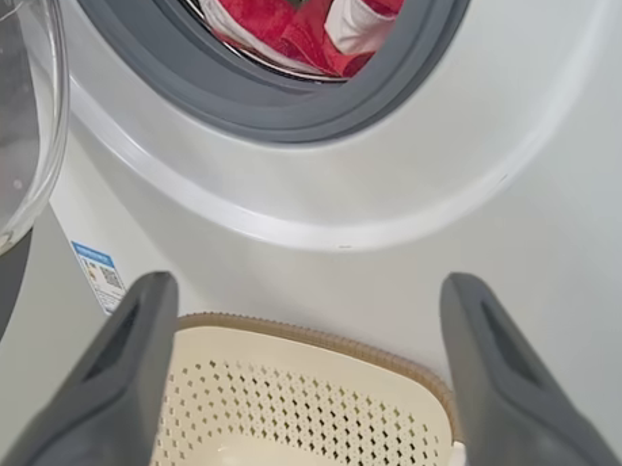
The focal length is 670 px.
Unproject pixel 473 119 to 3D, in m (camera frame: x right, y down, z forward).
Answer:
(0.085, -0.060, 0.349)

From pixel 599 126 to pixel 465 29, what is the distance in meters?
0.08

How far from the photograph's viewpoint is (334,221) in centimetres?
45.3

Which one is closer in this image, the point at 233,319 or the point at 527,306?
the point at 527,306

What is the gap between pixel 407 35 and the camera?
1.108ft

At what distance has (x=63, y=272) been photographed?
32.66 inches

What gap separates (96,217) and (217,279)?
0.464 feet

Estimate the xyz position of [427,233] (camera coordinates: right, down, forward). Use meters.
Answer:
(0.068, 0.000, 0.393)

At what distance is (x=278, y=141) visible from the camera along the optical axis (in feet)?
1.44

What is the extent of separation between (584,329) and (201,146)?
0.28 m

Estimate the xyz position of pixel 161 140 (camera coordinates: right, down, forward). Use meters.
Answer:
(-0.116, -0.072, 0.506)

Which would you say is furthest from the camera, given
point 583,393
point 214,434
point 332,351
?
point 214,434

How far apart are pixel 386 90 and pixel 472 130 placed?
0.170 ft

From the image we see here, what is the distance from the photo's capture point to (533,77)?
315 mm

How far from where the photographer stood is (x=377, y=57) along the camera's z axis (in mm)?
356

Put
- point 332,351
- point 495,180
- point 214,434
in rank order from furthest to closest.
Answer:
1. point 214,434
2. point 332,351
3. point 495,180

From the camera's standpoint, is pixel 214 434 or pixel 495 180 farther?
pixel 214 434

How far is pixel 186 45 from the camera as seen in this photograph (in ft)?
1.58

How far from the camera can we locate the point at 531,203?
339 millimetres

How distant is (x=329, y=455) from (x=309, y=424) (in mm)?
30

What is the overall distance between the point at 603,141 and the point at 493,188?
0.06 m

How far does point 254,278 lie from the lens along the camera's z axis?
52.2 cm

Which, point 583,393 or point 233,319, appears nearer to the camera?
point 583,393
